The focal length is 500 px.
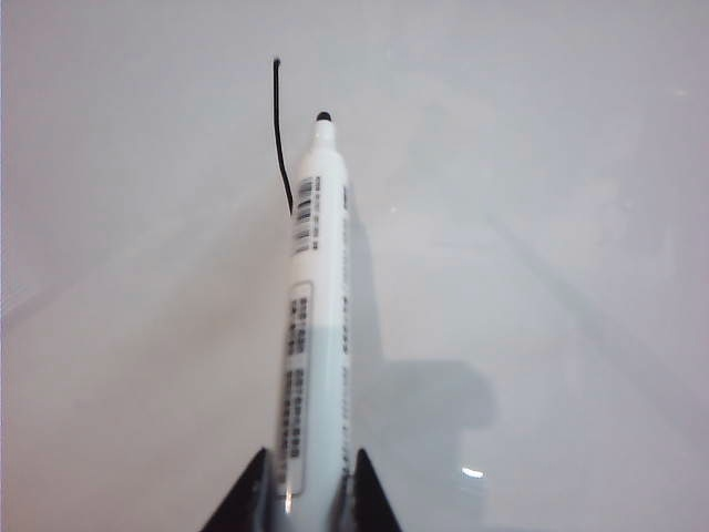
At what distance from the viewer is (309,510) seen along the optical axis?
85 millimetres

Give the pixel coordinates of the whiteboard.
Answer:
[532,200]

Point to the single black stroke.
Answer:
[277,130]

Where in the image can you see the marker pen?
(316, 323)
